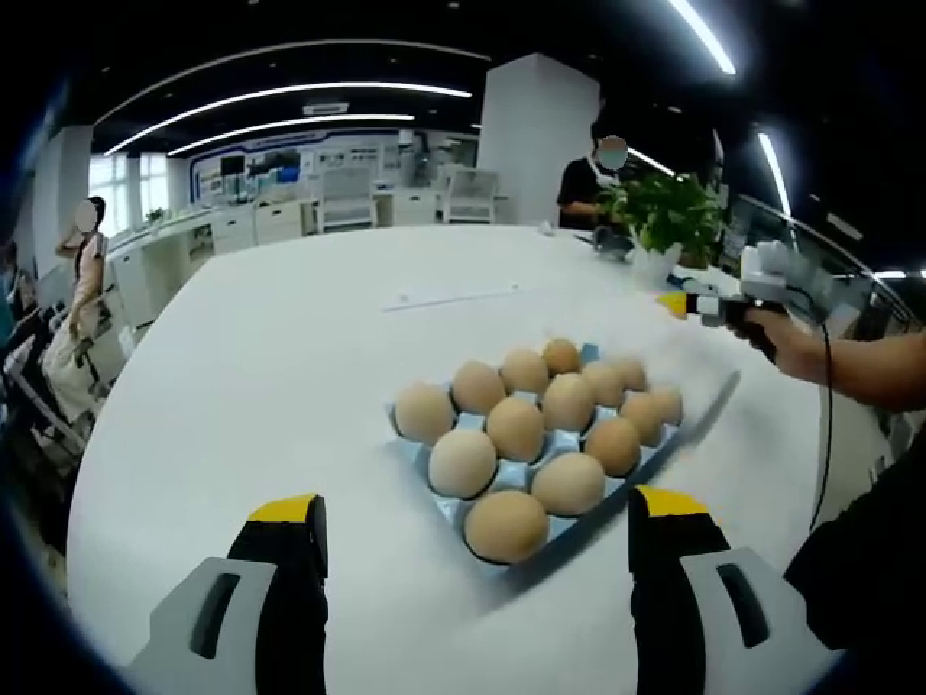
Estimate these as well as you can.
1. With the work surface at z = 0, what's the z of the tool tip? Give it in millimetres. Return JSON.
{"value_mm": 81}
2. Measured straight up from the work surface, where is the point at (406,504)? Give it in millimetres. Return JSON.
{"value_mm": 0}
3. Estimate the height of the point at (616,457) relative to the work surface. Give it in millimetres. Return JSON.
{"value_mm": 46}
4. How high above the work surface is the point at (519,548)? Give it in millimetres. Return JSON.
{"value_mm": 47}
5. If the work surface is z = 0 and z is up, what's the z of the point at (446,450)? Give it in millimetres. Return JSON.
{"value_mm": 48}
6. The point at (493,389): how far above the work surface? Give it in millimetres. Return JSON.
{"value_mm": 46}
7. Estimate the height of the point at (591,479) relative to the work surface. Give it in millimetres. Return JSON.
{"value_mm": 53}
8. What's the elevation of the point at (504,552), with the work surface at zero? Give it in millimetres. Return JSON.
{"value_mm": 45}
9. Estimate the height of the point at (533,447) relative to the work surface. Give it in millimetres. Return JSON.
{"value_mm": 39}
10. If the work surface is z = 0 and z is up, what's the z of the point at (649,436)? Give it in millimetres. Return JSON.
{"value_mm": 40}
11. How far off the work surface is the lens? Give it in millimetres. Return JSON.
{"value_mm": 191}
